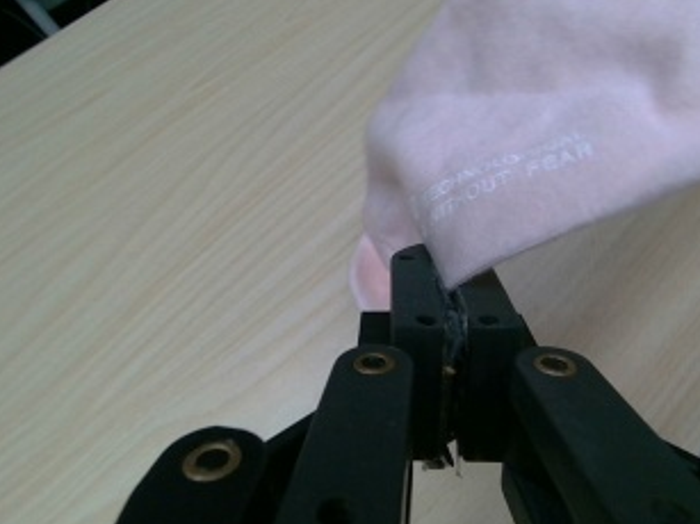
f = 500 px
Prompt: For this photo, is point (60, 370) or point (28, 99) closer to the camera? Tell me briefly.
Response: Point (60, 370), I think.

Prompt: Point (238, 244) — depth? Tell me briefly.
Response: That's 21.5 cm.

Prompt: Given point (133, 406) and point (1, 146), return the one farther from the camera. Tell me briefly.
Response: It's point (1, 146).

Prompt: Can you tell if point (548, 436) is closer to the camera than point (340, 21)?
Response: yes

Prompt: Measure the straight-line distance from point (548, 436) to point (1, 146). Tell me briefly.
Response: approx 34.7 cm

